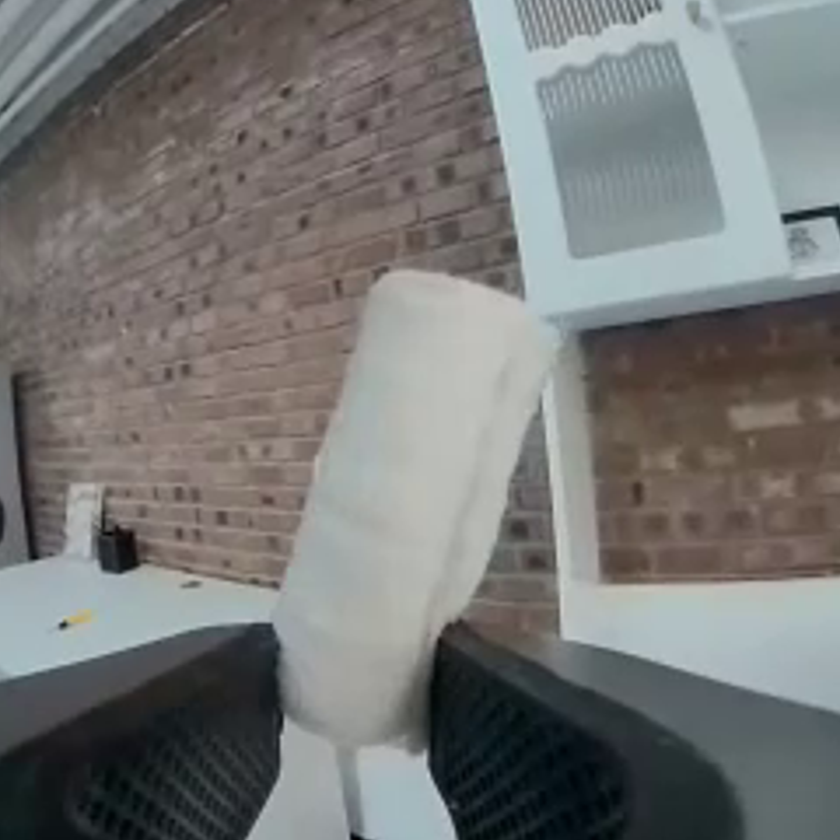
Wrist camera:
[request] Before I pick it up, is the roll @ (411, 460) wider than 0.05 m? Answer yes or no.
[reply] No.
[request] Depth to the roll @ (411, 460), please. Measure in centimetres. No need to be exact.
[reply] I'd estimate 10 cm.
